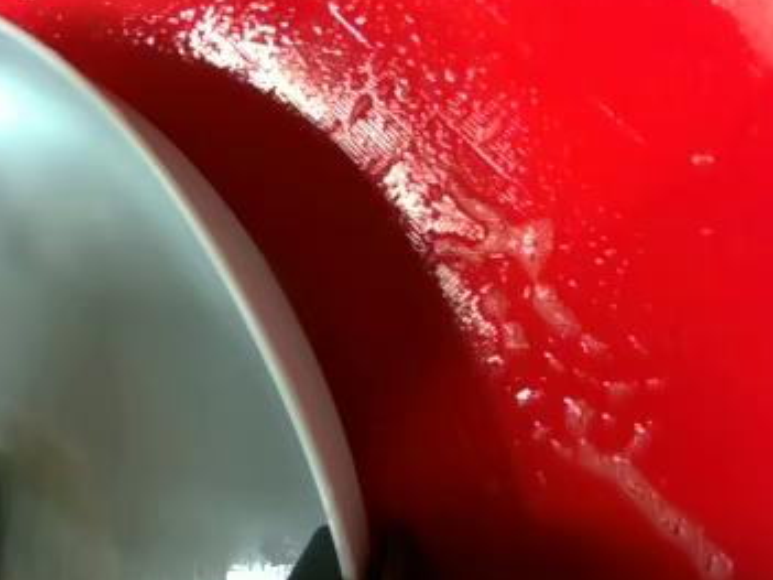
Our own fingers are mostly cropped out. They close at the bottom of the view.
> My fingers vs the glistening wet tray seen at (659, 232): how far apart, left to right in centimeters? Roughly is fine. Reply in plain English.
Roughly 3 centimetres to the right for the glistening wet tray seen at (659, 232).
